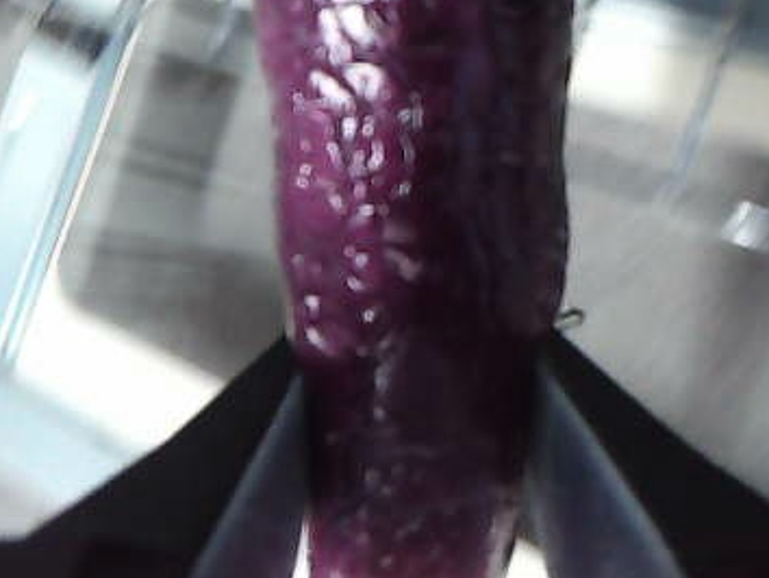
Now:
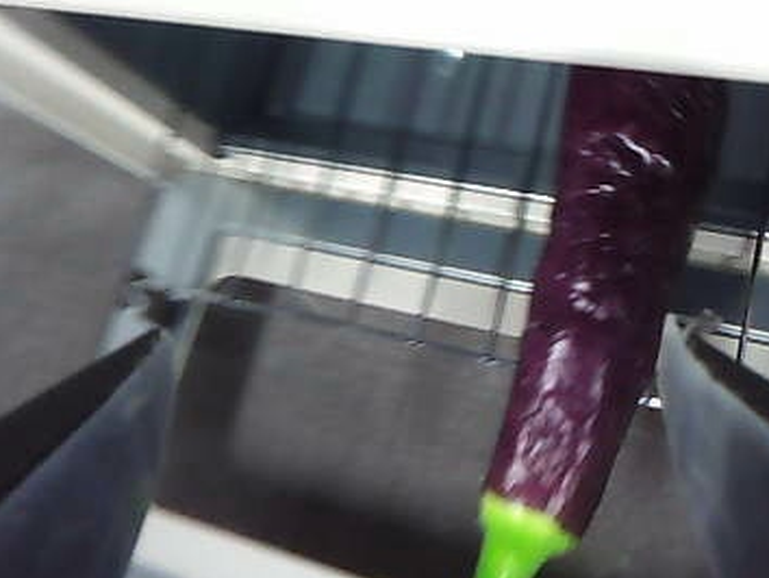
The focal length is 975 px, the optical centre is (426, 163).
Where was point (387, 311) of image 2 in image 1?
hidden
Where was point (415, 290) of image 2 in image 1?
hidden
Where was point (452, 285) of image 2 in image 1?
out of view
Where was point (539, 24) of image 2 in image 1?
out of view
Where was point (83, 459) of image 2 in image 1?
on the gripper
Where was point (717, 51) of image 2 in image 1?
out of view
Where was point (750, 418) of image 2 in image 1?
on the gripper
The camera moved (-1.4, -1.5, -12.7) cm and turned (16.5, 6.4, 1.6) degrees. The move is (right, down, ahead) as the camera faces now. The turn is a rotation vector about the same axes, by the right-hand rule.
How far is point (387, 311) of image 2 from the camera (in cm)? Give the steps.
Match in image 1: hidden, so can't triangulate
Depth ≈ 37.4 cm
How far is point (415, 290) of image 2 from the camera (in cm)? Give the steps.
Match in image 1: hidden, so can't triangulate
Depth ≈ 36.3 cm
